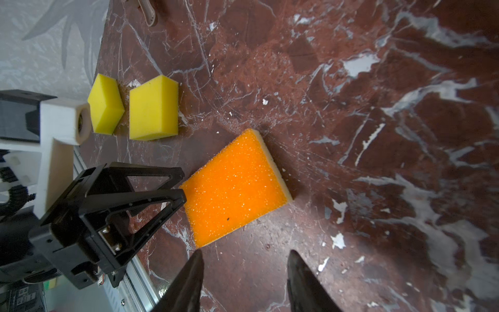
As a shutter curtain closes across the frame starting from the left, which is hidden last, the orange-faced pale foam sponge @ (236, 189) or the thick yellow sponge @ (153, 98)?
The orange-faced pale foam sponge.
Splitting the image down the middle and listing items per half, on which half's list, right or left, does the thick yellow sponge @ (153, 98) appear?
Left.
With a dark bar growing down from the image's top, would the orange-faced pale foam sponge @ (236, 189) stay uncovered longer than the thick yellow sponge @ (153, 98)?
Yes.
